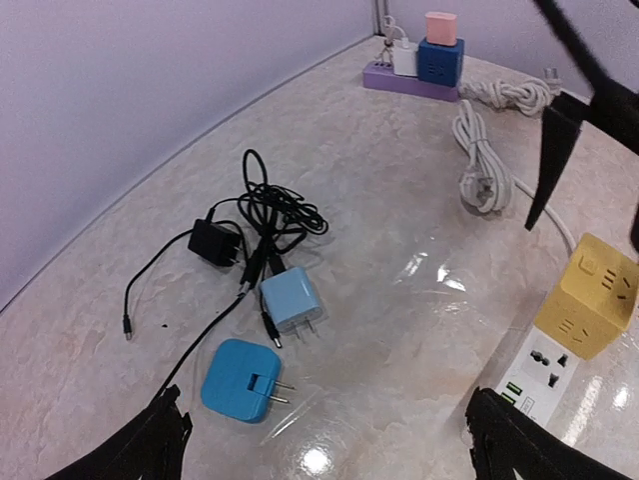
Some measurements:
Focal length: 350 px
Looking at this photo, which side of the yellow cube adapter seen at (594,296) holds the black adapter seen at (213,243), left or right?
Left.
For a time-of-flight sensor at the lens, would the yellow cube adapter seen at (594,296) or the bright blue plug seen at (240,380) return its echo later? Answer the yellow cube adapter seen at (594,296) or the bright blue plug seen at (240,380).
The bright blue plug.
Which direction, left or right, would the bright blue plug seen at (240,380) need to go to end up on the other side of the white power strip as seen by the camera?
Right.
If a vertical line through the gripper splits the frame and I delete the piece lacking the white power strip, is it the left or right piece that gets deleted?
Left.
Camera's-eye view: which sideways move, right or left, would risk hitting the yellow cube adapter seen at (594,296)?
Right.
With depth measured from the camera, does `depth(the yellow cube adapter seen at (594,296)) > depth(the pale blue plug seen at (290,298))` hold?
No.
